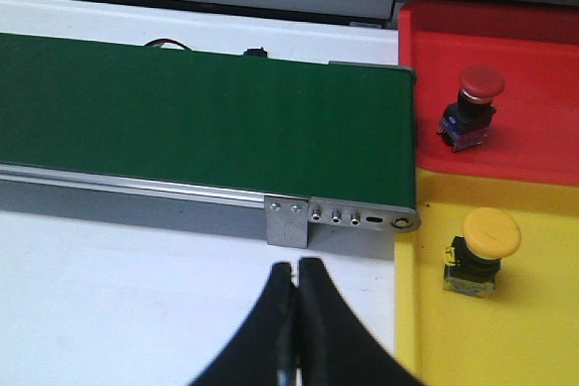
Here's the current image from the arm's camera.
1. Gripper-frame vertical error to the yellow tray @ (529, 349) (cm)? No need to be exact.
down: 18 centimeters
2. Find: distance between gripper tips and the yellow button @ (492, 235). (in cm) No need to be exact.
about 25 centimeters
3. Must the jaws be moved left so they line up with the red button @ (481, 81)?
no
